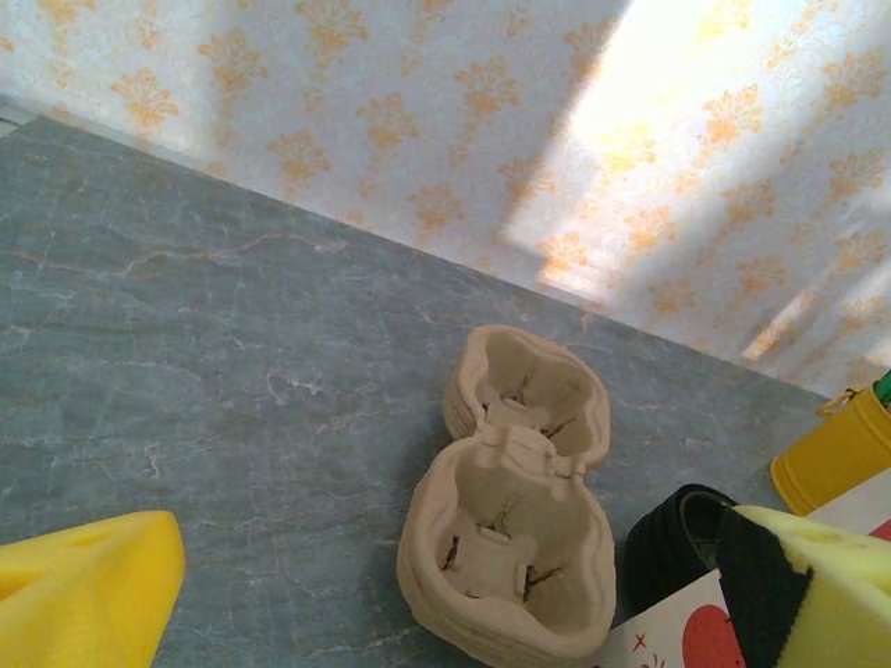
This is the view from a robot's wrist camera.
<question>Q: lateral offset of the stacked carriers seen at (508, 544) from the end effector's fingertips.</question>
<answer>3.6cm to the right</answer>
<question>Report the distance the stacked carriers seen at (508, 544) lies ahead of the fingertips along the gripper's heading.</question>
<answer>~15.9cm</answer>
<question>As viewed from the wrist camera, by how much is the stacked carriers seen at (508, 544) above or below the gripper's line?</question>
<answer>17.1cm down</answer>
